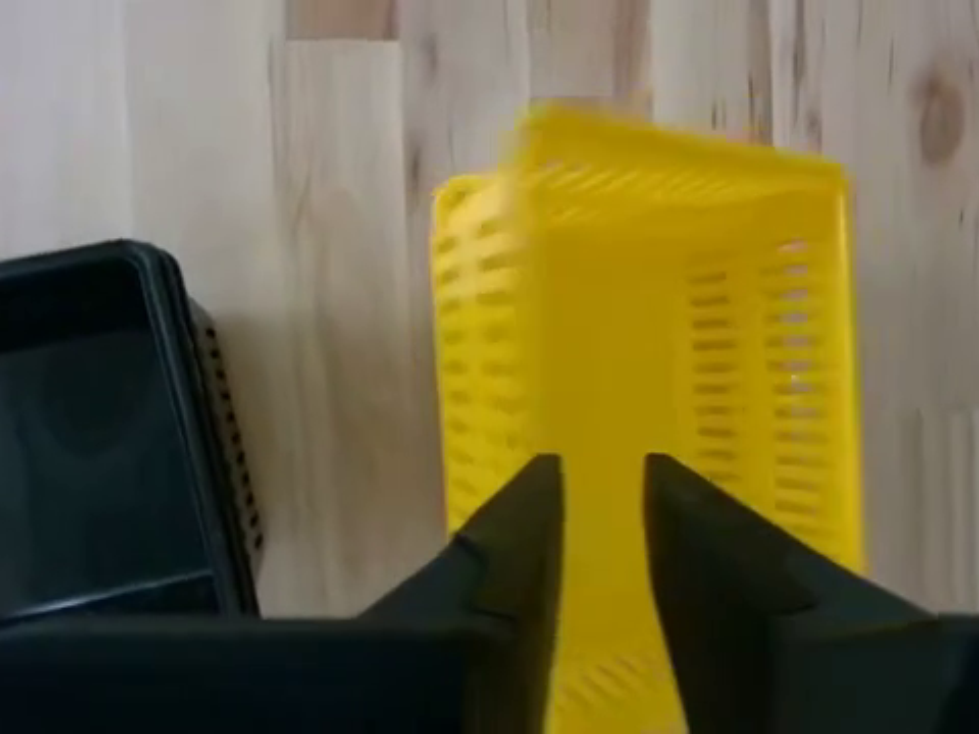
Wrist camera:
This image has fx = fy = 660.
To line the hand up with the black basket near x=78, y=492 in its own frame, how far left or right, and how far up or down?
The alignment correction needed for the black basket near x=78, y=492 in the gripper's own frame is 6.6in to the left and 2.2in down.
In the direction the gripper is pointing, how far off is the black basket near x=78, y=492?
About 3.7in along the axis.
